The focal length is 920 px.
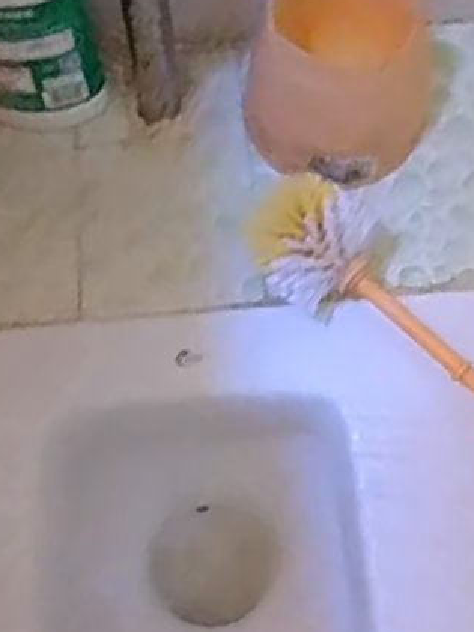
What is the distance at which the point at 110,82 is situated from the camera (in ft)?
2.278

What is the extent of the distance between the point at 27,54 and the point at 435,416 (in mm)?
354

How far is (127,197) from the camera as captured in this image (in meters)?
0.664

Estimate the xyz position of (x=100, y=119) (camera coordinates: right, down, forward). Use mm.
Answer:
(-99, -144, 697)

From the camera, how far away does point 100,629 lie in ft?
2.265

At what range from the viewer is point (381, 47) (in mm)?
635

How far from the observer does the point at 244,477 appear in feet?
2.472

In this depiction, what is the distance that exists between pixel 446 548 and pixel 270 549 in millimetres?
224

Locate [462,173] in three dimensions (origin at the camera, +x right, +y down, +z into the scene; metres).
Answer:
(0.168, -0.106, 0.669)

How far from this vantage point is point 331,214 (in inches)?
22.95

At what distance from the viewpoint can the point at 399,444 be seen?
594 mm

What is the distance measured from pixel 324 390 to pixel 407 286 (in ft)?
0.318

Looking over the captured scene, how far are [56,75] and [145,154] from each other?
0.081 metres

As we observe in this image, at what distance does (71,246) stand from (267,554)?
0.300m

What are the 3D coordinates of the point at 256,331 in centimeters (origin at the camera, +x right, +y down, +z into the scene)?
(1.4, 1.1, 62.8)

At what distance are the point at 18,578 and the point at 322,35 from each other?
0.425 meters

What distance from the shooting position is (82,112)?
0.692 meters

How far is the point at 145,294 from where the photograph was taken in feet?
2.102
